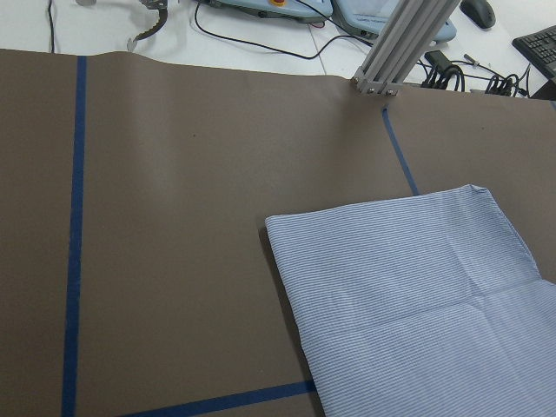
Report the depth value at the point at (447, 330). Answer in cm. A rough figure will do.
It's about 42 cm away.

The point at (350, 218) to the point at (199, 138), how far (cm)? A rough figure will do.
My estimate is 20 cm.

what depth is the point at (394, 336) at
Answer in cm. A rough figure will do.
Roughly 40 cm.

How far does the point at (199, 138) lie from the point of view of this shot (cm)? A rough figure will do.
47 cm.

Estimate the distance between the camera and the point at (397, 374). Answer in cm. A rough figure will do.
Around 38 cm.

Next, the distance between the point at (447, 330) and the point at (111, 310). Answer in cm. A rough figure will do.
Somewhere around 33 cm.

